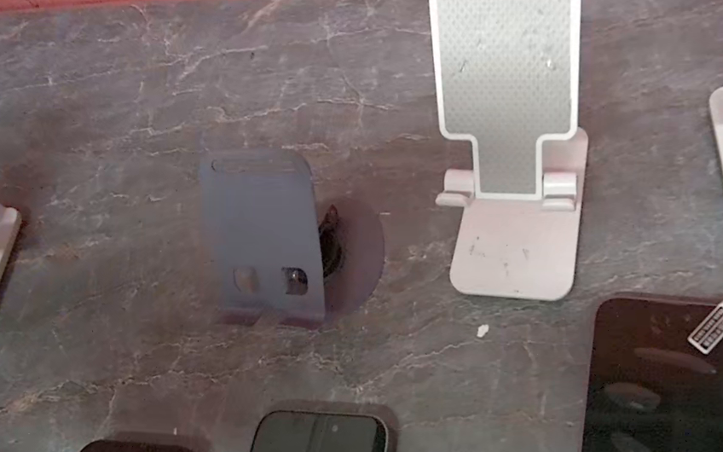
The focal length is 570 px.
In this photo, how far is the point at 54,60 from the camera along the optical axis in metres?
0.580

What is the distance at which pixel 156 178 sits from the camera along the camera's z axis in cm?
44.3

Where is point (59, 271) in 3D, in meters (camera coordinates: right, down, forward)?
(-0.194, 0.031, 0.421)

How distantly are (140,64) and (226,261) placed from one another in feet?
0.937

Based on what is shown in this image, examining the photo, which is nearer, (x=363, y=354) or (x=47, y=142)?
(x=363, y=354)

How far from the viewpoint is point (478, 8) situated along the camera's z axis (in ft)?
0.832

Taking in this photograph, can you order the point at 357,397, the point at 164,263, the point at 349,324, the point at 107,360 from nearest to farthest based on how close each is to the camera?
the point at 357,397, the point at 349,324, the point at 107,360, the point at 164,263

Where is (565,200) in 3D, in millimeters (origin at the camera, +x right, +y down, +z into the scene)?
(94, -11, 253)

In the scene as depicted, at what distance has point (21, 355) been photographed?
38.9cm

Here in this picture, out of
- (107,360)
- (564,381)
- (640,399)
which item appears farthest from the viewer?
(107,360)

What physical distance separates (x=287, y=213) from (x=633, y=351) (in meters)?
0.175

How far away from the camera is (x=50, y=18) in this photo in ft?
2.054

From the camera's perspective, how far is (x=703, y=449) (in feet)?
0.695

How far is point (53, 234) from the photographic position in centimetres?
44.5

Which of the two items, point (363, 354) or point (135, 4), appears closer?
point (363, 354)

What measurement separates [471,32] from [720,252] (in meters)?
0.160

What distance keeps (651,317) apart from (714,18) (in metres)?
0.215

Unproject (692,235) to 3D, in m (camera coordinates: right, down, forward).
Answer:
(0.173, 0.004, 0.275)

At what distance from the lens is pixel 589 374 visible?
0.247 meters

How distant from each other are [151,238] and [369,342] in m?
0.179

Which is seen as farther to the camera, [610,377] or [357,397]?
[357,397]

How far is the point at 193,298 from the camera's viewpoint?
1.210 feet

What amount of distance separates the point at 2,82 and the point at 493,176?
493mm
